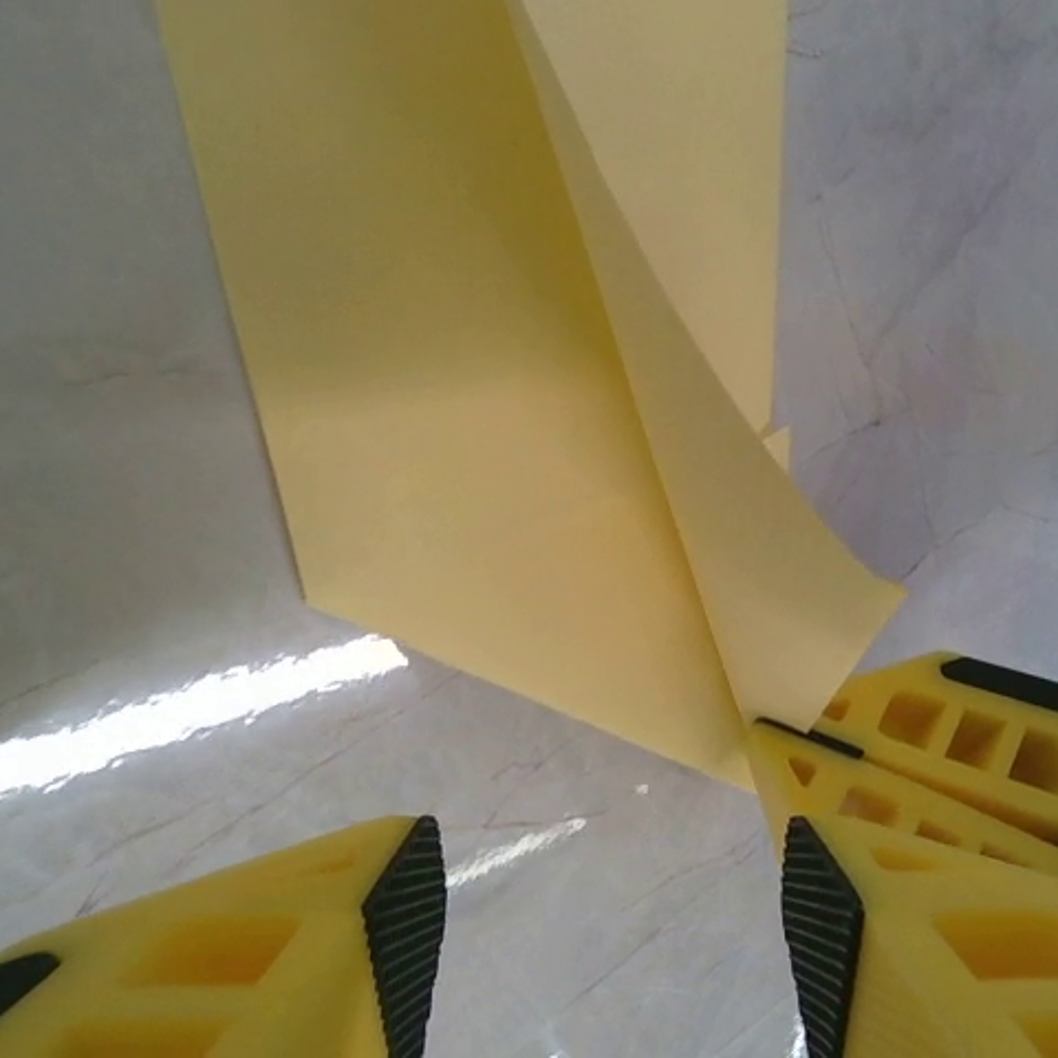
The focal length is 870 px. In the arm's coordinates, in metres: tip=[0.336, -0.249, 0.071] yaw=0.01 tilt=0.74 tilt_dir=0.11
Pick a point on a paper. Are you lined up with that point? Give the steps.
Paper: at (488, 505)
Going straight down, the gripper lands at: (374, 674)
Error right in the image ≈ 0.021 m
Error up in the image ≈ 0.022 m
Image right, in the arm's axes = (cos(yaw), sin(yaw)) = (cos(0.01), sin(0.01)) = (1.000, 0.010)
Image up, in the arm's axes = (-sin(yaw), cos(yaw)) = (-0.010, 1.000)
Move = error right × image right + error up × image up = 0.021 × (1.000, 0.010) + 0.022 × (-0.010, 1.000) = (0.021, 0.022) m
New position = tip + move = (0.336, -0.249) + (0.021, 0.022) = (0.357, -0.227) m
Distance to move = √(0.021² + 0.022²) = 0.030 m
Lined up (within 0.02 m)? 0.030 ≥ 0.02, so no
